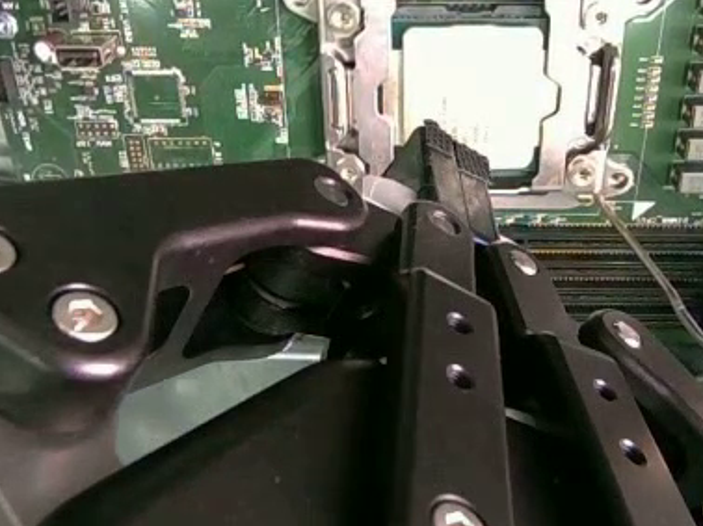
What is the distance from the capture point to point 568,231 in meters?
0.230

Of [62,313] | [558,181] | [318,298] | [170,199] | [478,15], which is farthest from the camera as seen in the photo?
[558,181]

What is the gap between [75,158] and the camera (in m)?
0.233

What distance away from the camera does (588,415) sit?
9.1cm

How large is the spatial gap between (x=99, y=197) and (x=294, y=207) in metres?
0.028

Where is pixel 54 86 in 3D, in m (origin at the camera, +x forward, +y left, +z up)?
(0.221, 0.089, 0.053)

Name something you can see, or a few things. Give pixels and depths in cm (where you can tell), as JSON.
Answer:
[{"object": "thin silver wire lever", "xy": [666, 290]}, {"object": "thin silver metal cpu cover", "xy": [365, 78], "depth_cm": 20.3}]

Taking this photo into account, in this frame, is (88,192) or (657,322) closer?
(88,192)

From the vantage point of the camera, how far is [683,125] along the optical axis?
209 millimetres

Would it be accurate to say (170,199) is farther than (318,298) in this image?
No

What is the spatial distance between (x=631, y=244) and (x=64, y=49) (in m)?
0.174

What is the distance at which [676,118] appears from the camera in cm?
20.8

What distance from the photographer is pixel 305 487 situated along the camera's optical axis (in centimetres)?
7.5

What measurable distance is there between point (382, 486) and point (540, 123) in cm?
15.5

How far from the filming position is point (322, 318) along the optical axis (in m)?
0.118

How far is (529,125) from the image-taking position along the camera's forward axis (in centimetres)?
20.6

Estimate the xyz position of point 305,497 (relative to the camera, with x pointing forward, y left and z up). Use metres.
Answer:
(0.074, 0.004, -0.023)
